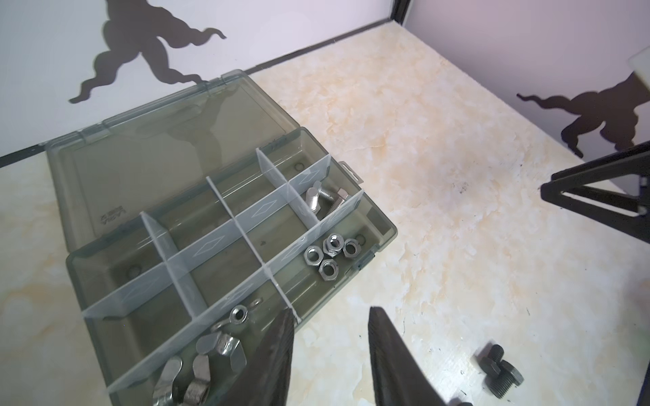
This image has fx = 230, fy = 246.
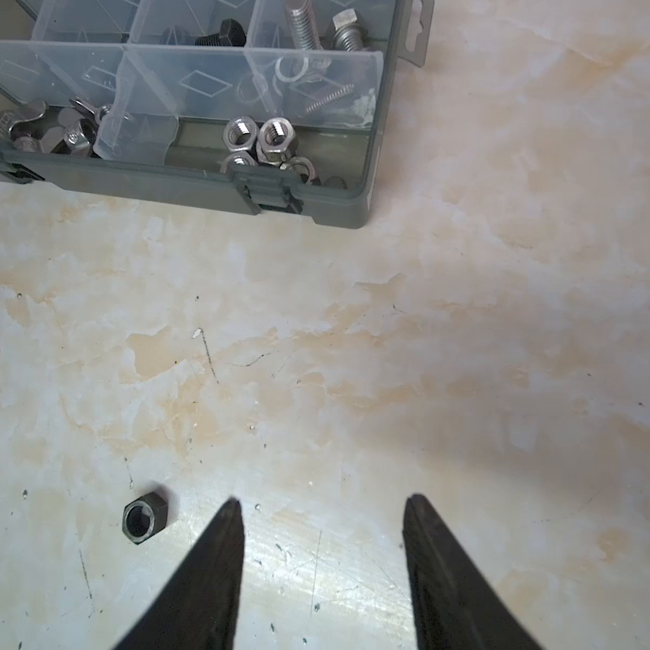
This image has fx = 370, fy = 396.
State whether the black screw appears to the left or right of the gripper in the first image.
right

